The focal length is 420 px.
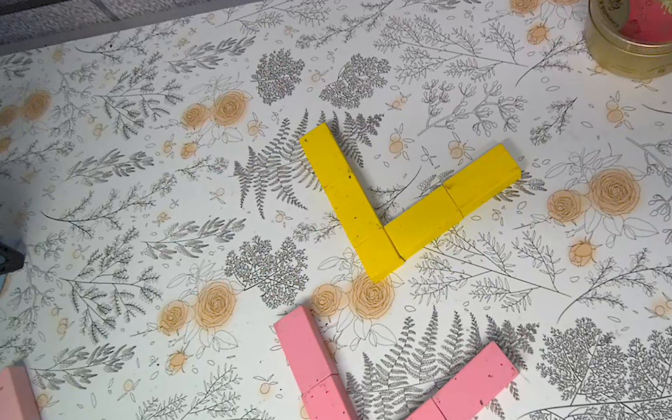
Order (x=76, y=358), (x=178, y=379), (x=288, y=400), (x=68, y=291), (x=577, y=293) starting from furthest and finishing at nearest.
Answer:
(x=68, y=291) → (x=76, y=358) → (x=178, y=379) → (x=288, y=400) → (x=577, y=293)

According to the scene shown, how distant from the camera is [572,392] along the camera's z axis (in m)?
0.269

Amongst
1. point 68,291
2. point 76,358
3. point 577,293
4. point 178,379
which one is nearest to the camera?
point 577,293

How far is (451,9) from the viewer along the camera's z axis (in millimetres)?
426

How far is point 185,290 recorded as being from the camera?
0.431 metres

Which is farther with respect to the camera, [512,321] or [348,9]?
[348,9]

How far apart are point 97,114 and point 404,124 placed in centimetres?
36.7

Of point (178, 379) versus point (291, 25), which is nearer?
point (178, 379)

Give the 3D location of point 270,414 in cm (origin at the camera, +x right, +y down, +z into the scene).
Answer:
(-4.9, 15.7, 35.7)

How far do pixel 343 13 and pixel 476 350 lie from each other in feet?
1.177

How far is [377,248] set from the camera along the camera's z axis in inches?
13.90

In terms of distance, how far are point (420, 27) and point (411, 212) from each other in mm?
196

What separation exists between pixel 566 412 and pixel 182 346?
12.99 inches

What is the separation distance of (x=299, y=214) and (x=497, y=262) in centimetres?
18.9

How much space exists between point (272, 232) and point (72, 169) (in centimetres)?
26.4

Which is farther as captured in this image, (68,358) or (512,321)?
(68,358)

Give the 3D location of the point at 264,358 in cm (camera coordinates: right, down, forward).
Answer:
(-5.6, 12.0, 37.6)

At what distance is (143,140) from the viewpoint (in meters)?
0.520

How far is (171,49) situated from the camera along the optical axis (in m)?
0.555

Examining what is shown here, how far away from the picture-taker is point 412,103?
1.329ft

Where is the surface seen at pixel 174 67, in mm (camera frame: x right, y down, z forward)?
(-174, -150, 543)

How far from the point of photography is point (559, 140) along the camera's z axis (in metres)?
0.335

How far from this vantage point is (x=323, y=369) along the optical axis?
13.22 inches
